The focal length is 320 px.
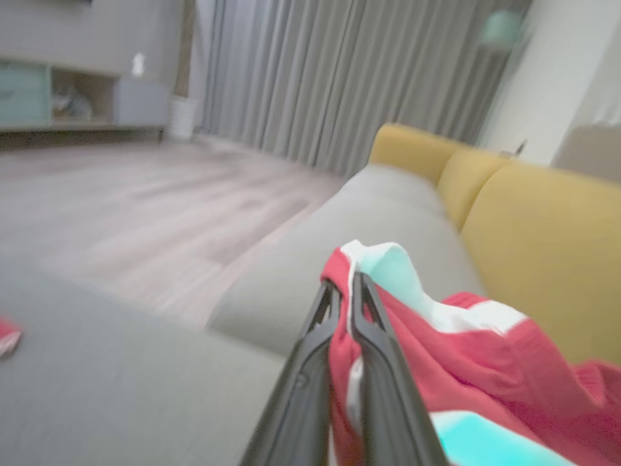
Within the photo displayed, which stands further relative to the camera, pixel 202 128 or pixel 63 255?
pixel 202 128

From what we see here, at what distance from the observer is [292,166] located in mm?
3519

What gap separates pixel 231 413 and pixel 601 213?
2.294ft

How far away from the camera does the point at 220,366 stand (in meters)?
0.344

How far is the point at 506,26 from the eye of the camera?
2.423 metres

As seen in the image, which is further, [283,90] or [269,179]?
[283,90]

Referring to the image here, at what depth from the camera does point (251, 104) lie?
3769 mm

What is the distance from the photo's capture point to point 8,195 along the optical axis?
56.81 inches

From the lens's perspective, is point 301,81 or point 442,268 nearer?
point 442,268

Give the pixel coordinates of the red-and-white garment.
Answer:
(479, 363)

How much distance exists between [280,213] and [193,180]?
0.649 meters

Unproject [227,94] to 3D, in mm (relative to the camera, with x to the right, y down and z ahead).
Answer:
(-918, -1546, 3811)

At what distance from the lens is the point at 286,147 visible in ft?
12.480

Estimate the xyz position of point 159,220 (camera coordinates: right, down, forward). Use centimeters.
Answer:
(-68.6, -5.4, 154.2)

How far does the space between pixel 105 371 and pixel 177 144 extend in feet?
10.234

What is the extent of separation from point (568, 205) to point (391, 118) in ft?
9.735

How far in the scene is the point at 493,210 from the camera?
1.092 meters

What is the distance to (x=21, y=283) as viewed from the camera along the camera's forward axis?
0.406 metres
